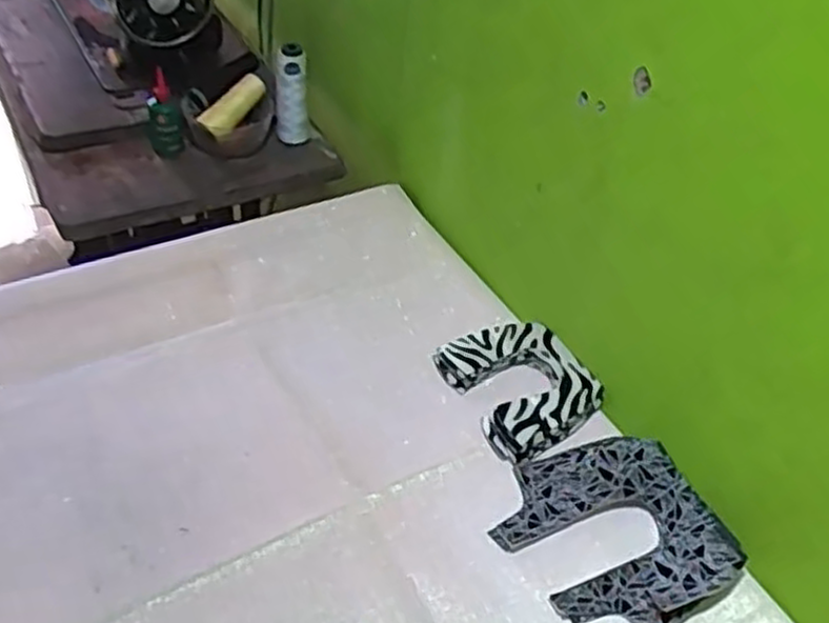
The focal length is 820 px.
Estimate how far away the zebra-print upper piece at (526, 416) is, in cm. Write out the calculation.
Edges: (484, 328), (563, 441)
Actual size ≈ 14.4 cm
Size in pixels = √((563 - 484)² + (441 - 328)²) = 138 px
Depth = focal length × actual size / size in pixels = 820 × 14.4 / 138 = 85.6 cm
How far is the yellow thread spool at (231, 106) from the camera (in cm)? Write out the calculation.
Edges: (207, 130), (263, 82)
Actual size ≈ 10.3 cm
Size in pixels = √((263 - 207)² + (130 - 82)²) = 74 px
Depth = focal length × actual size / size in pixels = 820 × 10.3 / 74 = 114.1 cm
